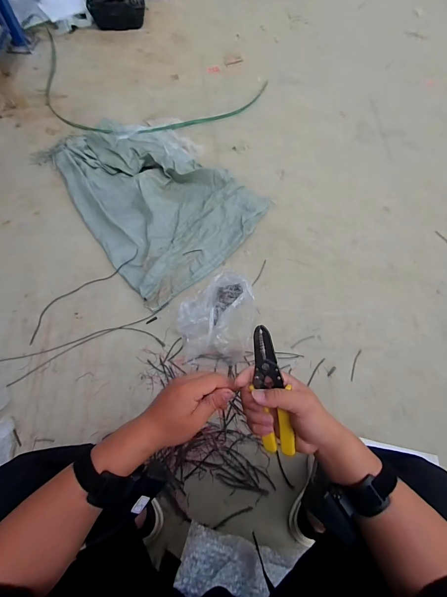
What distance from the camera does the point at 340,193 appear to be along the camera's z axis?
126.1 cm

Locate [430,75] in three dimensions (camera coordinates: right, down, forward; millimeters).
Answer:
(1073, -1155, 1541)

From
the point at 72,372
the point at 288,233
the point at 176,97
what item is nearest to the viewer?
the point at 72,372

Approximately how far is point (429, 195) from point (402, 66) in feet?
2.816

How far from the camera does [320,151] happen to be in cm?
134.5

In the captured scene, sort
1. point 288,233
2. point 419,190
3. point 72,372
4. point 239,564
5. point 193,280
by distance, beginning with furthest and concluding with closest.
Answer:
point 419,190, point 288,233, point 193,280, point 72,372, point 239,564

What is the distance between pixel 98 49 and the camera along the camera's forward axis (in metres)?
1.647

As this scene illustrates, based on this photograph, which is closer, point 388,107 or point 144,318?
point 144,318

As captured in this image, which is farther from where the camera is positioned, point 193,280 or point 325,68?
point 325,68

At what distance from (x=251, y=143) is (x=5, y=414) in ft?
4.412

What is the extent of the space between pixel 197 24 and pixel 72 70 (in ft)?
2.656

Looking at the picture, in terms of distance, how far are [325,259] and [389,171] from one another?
594 millimetres

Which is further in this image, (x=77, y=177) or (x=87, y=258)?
(x=77, y=177)

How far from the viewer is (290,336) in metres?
0.975

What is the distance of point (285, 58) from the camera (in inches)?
63.87

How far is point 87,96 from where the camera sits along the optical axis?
144.2 centimetres

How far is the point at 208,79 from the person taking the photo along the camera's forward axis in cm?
153.2

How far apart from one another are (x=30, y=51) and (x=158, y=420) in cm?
213.1

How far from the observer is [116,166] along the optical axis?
122.8 cm

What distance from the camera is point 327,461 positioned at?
0.358 metres

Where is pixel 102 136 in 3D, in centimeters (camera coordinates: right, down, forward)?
(-52.4, -69.9, 128.8)

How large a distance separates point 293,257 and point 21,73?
5.470ft

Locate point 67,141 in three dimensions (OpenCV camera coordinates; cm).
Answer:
(-65.6, -66.1, 125.1)
